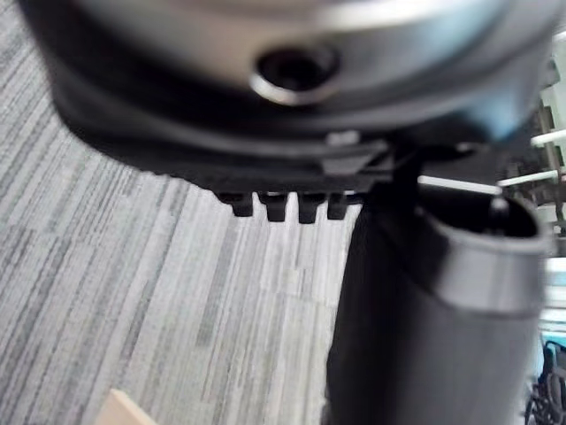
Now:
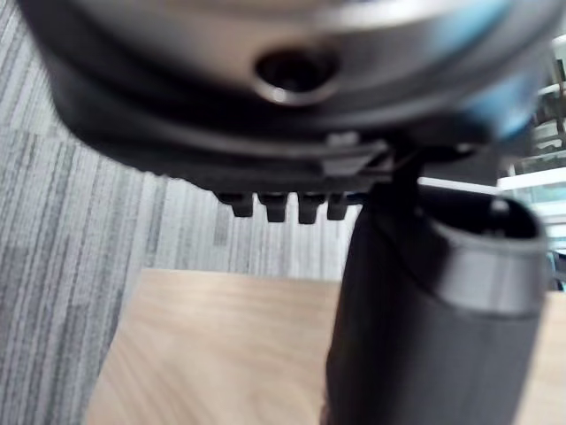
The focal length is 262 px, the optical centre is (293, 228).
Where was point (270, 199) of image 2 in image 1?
on the gripper
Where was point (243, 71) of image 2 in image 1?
moved
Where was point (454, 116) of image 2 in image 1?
on the gripper
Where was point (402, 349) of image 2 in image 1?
on the gripper
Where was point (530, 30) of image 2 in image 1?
on the gripper
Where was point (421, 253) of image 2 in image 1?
on the gripper
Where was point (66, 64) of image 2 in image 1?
on the gripper
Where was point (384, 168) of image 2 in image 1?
on the gripper
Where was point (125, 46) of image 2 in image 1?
on the gripper
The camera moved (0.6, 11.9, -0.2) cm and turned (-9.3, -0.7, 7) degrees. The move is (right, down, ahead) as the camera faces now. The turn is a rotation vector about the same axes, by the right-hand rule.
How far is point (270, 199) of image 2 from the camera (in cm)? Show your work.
Same point in image 1: it moves with the camera, so can't triangulate
Depth by eye ≈ 10.7 cm
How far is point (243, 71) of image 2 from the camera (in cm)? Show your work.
Same point in image 1: it moved, so can't triangulate
Depth by eye ≈ 4.4 cm
